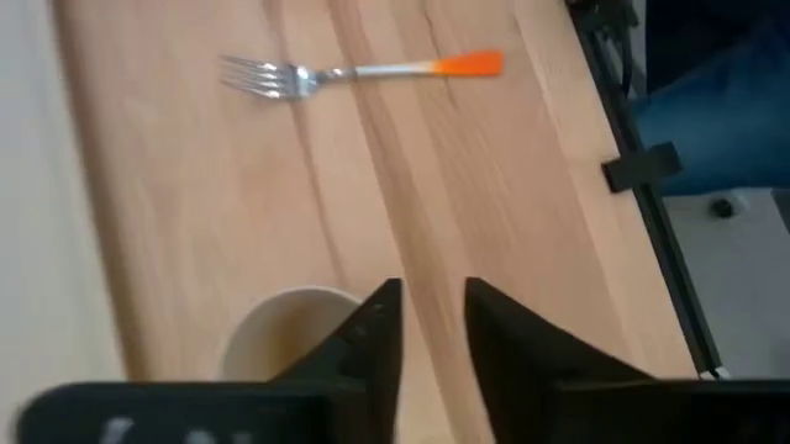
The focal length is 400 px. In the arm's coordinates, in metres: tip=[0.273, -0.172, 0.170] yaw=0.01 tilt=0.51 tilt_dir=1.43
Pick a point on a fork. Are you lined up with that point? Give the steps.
Fork: at (275, 80)
Spot straight below the gripper: (392, 290)
Offset right in the image ≈ -0.088 m
Offset up in the image ≈ 0.156 m
Image right, in the arm's axes = (cos(yaw), sin(yaw)) = (cos(0.01), sin(0.01)) = (1.000, 0.010)
Image up, in the arm's axes = (-sin(yaw), cos(yaw)) = (-0.010, 1.000)
Move = offset right × image right + offset up × image up = -0.088 × (1.000, 0.010) + 0.156 × (-0.010, 1.000) = (-0.090, 0.155) m
Goal = tip + move = (0.273, -0.172) + (-0.090, 0.155) = (0.183, -0.017) m
Distance to move = √((-0.090)² + 0.155²) = 0.179 m
Lined up (within 0.02 m)? 0.179 ≥ 0.02, so no
